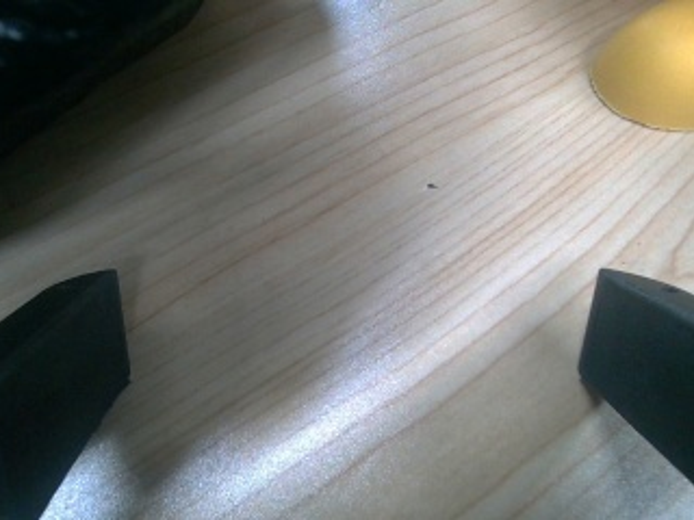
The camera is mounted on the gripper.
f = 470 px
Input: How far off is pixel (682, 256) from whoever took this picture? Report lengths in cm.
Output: Around 11.9 centimetres.
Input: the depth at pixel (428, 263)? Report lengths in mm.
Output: Around 112 millimetres.
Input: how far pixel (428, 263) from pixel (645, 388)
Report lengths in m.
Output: Around 0.048 metres.
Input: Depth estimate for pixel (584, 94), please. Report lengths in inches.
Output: Around 5.5 inches.
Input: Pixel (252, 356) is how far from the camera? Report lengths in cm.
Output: Around 9.9 centimetres.
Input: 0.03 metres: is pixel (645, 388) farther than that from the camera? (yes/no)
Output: Yes.
